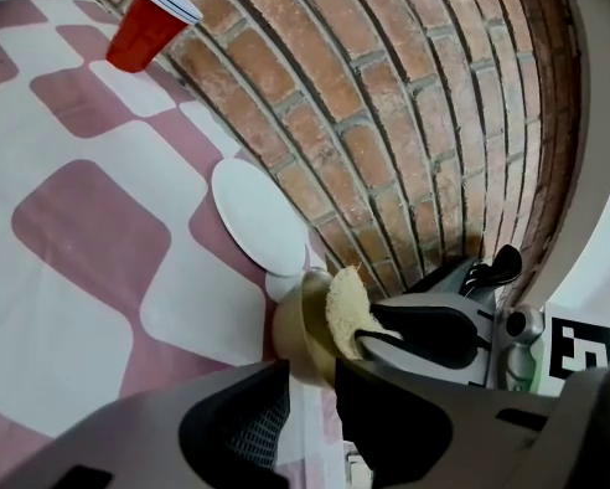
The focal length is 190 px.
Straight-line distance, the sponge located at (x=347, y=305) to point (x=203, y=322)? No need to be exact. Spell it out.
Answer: Eleven centimetres.
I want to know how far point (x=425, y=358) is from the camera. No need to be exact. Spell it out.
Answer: Ten centimetres.
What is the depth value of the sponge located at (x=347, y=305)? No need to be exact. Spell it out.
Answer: Fourteen centimetres.
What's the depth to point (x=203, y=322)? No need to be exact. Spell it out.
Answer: Eleven centimetres.
